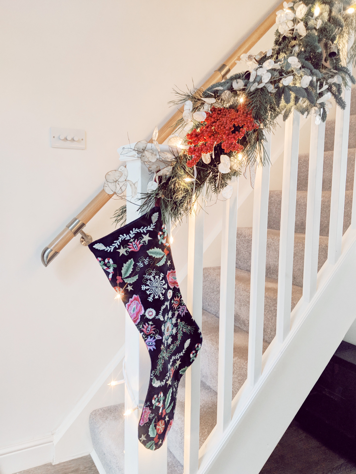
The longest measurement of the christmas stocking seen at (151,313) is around 0.55 meters.
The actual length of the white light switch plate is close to 0.12 meters.
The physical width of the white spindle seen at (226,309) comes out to 0.04 meters.
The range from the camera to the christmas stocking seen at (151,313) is 1.12 meters.
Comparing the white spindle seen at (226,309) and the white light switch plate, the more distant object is the white light switch plate.
